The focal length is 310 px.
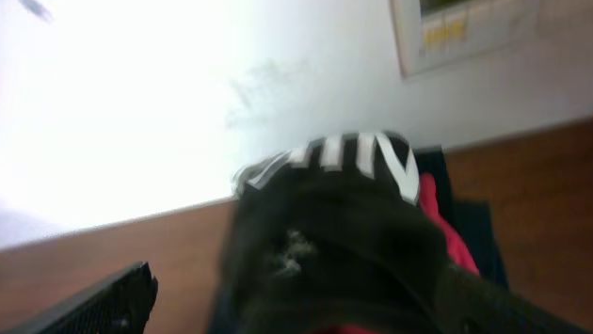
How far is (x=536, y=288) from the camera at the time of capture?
0.270 metres

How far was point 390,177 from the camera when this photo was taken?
0.870 feet

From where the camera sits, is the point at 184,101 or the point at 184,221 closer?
the point at 184,101

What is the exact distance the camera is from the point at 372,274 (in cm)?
20.5

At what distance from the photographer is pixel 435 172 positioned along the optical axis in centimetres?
31.7

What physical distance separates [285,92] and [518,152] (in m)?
0.294

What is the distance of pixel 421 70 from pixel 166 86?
0.295m

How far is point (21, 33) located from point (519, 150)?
0.591 m

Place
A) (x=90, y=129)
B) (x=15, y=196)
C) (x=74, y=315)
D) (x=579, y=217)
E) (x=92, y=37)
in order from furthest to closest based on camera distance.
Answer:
(x=15, y=196) > (x=90, y=129) > (x=92, y=37) > (x=579, y=217) > (x=74, y=315)

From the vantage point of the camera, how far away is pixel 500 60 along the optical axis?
1.057 ft

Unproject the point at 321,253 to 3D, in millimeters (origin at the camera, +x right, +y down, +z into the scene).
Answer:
(18, 62, 218)

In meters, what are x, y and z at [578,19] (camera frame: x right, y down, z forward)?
(0.269, -0.141, 0.290)

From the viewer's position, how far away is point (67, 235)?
0.595 m

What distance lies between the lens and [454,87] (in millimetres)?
348

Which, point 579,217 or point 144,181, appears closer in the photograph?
point 579,217

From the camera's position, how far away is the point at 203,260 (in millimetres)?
432

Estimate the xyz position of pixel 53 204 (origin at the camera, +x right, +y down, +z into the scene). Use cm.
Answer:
(-44.4, 6.9, 55.2)

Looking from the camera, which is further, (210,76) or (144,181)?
(144,181)

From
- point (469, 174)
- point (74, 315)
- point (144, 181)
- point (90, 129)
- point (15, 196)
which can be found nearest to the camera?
point (74, 315)

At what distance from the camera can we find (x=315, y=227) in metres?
0.230

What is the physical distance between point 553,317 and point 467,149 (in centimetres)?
38.7

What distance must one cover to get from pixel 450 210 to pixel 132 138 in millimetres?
412

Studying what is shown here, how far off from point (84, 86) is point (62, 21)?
7.8 centimetres
